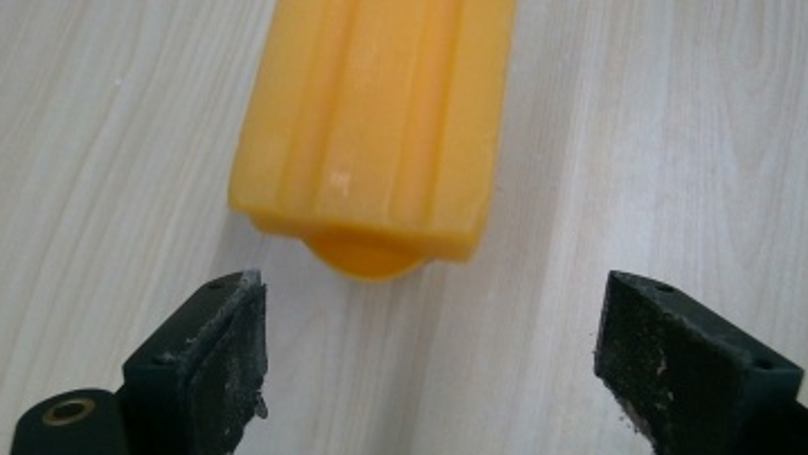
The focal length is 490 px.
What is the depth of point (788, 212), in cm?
20.2
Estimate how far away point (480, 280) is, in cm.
20.7
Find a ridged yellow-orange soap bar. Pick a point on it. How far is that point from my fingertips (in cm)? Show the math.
Where the fingertips would meet: at (433, 298), depth ≈ 11.2 cm
Ridged yellow-orange soap bar: at (363, 163), depth ≈ 12.8 cm
Forward = object depth - fingertip depth = 12.8 - 11.2 = 1.6 cm
Right of the fingertips ≈ -1.7 cm
Down from the fingertips ≈ -3.4 cm
Straight-line distance = √(forward² + right² + down²) = √(1.6² + (-1.7)² + (-3.4)²) = 4.1 cm
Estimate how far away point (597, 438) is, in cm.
18.8
